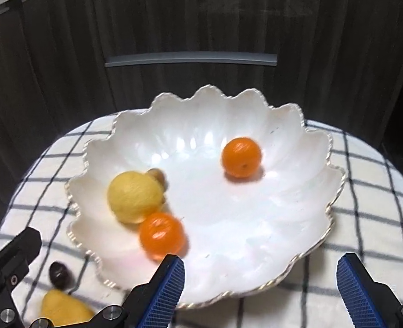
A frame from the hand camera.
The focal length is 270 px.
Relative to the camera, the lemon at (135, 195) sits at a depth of 10 in.
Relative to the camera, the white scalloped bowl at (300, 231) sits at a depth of 9 in.
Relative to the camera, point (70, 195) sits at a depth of 10 in.
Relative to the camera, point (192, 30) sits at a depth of 30 in.
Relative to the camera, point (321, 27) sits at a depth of 25 in.
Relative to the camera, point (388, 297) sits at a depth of 3 in.
